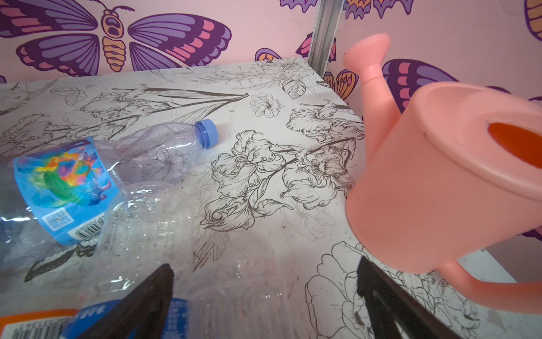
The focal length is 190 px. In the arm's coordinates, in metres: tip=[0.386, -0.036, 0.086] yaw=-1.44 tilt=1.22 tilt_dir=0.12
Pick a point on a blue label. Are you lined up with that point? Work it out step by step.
Blue label: pixel (68, 189)
Spot straight below the gripper: (264, 306)
Error right in the picture ≈ -0.145 m
Error up in the picture ≈ 0.054 m
Picture right, in the arm's axes = (cos(yaw), sin(yaw)) = (cos(-1.44), sin(-1.44)) = (0.130, -0.991)
Picture up, in the arm's axes = (-sin(yaw), cos(yaw)) = (0.991, 0.130)
Move = error right * picture right + error up * picture up = -0.145 * (0.130, -0.991) + 0.054 * (0.991, 0.130) = (0.035, 0.151) m
New position = tip + move = (0.386, -0.036) + (0.035, 0.151) = (0.421, 0.115) m
Distance to move = sqrt(0.035^2 + 0.151^2) = 0.155 m
Lined up (within 0.02 m)? 0.155 >= 0.02, so no
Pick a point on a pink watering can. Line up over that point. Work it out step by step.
Pink watering can: pixel (447, 192)
Spot straight below the gripper: (264, 306)
Error right in the picture ≈ 0.100 m
Error up in the picture ≈ 0.035 m
Picture right, in the arm's axes = (cos(yaw), sin(yaw)) = (cos(-1.44), sin(-1.44)) = (0.130, -0.991)
Picture up, in the arm's axes = (-sin(yaw), cos(yaw)) = (0.991, 0.130)
Move = error right * picture right + error up * picture up = 0.100 * (0.130, -0.991) + 0.035 * (0.991, 0.130) = (0.048, -0.095) m
New position = tip + move = (0.386, -0.036) + (0.048, -0.095) = (0.434, -0.131) m
Distance to move = sqrt(0.048^2 + (-0.095)^2) = 0.106 m
Already lined up (within 0.02 m)? 0.106 >= 0.02, so no
